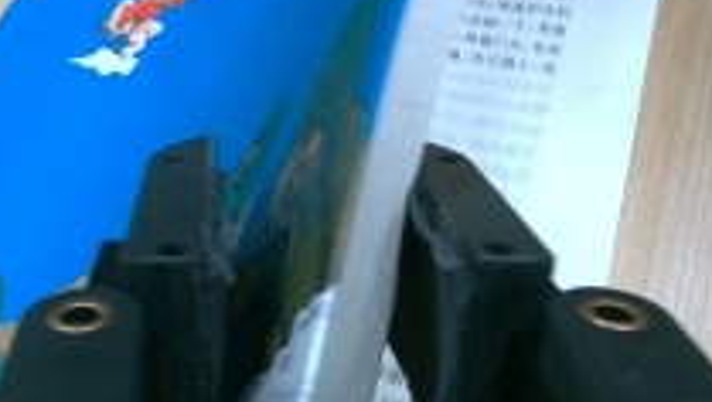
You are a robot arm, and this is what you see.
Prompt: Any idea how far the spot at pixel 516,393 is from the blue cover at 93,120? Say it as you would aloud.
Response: twelve centimetres

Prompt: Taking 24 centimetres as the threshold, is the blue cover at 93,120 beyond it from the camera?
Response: no

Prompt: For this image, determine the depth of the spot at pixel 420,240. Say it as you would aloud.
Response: nine centimetres

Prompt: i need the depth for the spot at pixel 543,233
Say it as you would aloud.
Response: nineteen centimetres

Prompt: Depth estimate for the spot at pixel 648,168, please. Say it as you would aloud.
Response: nineteen centimetres

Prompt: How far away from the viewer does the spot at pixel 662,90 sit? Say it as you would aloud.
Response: twenty-one centimetres

